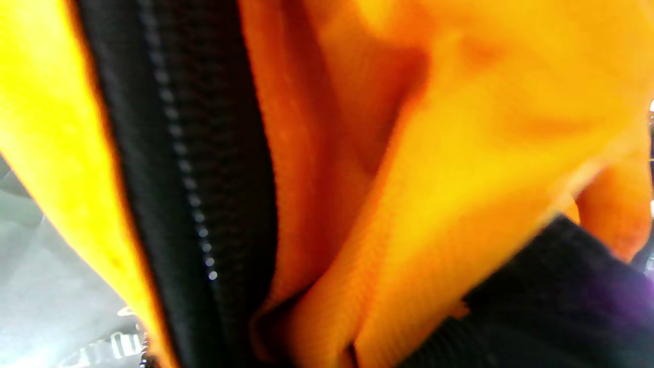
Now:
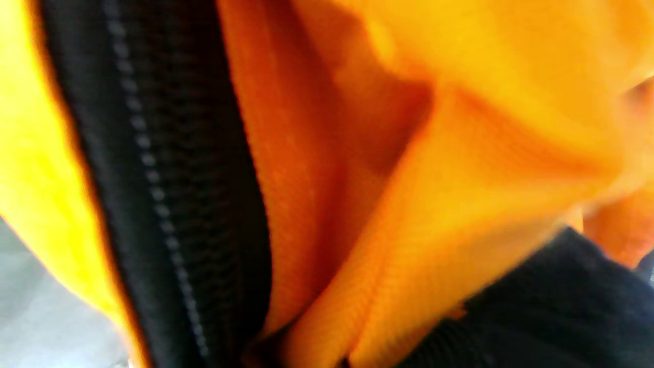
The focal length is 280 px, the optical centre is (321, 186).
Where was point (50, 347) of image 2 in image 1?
[32, 318]
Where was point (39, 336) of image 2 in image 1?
[21, 305]
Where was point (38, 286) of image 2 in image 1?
[22, 255]
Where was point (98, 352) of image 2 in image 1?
[80, 325]
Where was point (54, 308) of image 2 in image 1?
[37, 279]
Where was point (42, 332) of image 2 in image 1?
[24, 302]
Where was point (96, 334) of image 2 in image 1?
[79, 307]
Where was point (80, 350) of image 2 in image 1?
[63, 323]
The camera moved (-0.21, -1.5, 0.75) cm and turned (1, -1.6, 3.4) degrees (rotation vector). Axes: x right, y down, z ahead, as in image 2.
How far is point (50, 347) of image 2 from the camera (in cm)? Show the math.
Same point in image 1: (32, 318)
Lens distortion: too large to triangulate
Depth by eye ≈ 45.1 cm
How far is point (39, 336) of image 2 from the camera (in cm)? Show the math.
Same point in image 1: (21, 305)
Lens distortion: too large to triangulate
Depth by eye ≈ 43.9 cm
